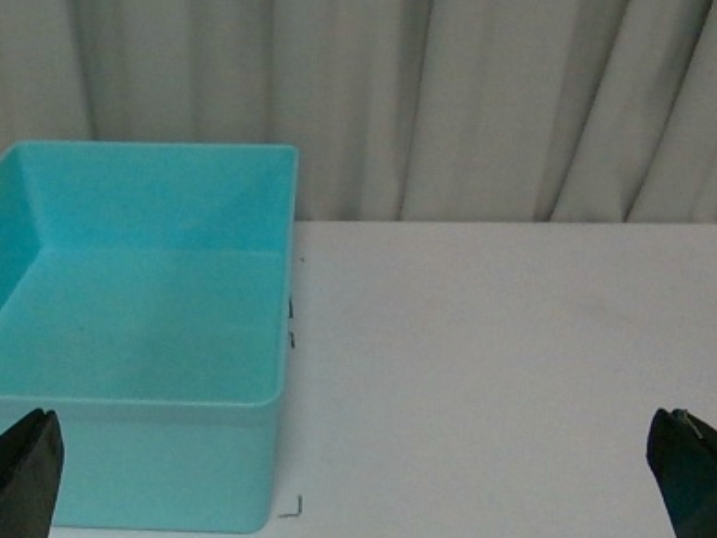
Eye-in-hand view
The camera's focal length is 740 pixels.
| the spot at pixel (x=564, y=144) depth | 672 millimetres |
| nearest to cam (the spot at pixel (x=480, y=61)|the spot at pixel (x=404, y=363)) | The spot at pixel (x=404, y=363) |
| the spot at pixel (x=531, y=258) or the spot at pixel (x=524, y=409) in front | The spot at pixel (x=524, y=409) |
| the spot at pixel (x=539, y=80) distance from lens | 625 millimetres |
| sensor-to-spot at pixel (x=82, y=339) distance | 518 millimetres |
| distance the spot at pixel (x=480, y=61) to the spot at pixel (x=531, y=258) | 182 millimetres |
